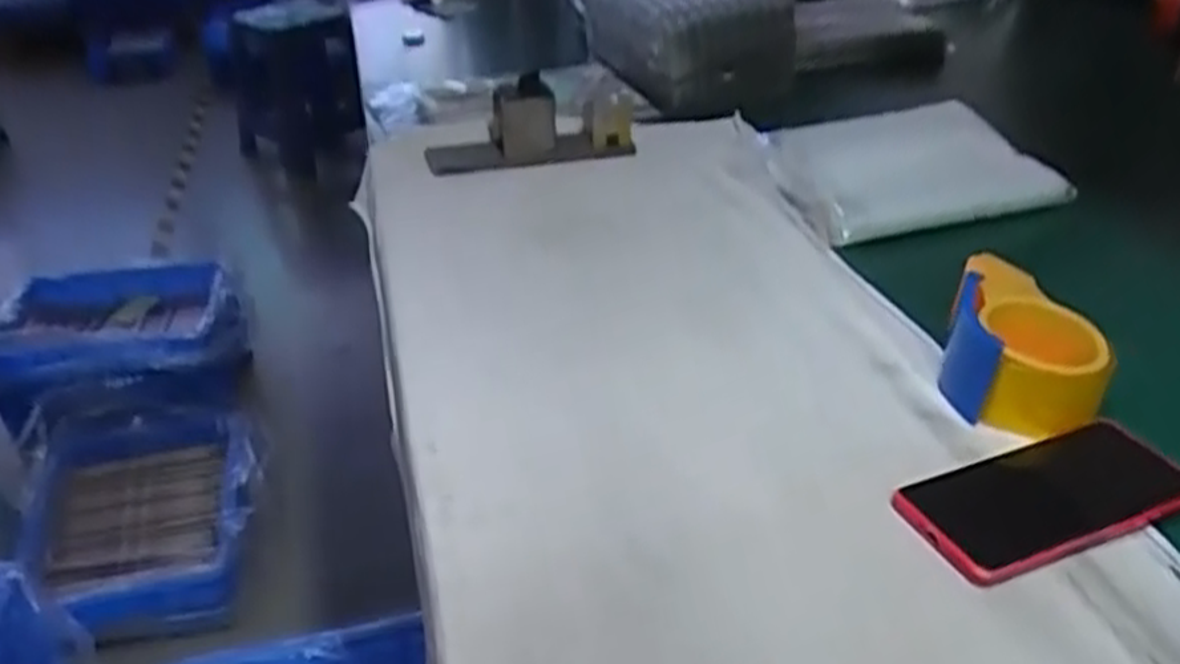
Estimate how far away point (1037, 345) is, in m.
0.616
